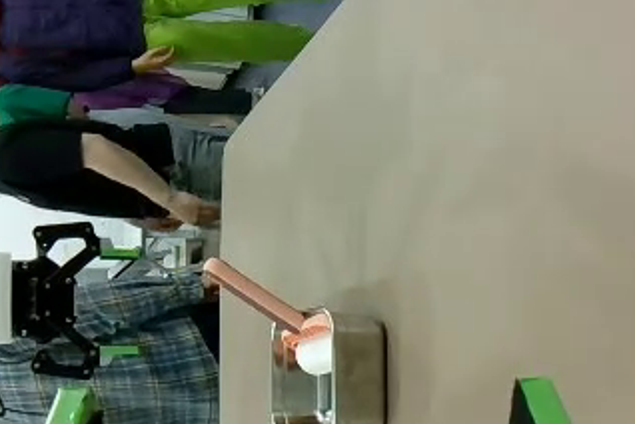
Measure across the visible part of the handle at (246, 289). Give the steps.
Physical size ≈ 10.5 cm
Opposite edges: (207, 263), (300, 325)
Size in pixels = √((300 − 207)² + (325 − 263)²) = 112 px
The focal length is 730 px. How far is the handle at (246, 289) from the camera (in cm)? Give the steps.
Depth = focal length × physical size / size in pixels = 730 × 10.5 / 112 = 68.4 cm
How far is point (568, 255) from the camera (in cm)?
42.0
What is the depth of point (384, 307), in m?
0.653
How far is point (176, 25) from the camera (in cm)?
281.2
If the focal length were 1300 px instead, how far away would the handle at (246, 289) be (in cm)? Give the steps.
Depth = focal length × physical size / size in pixels = 1300 × 10.5 / 112 = 121.9 cm
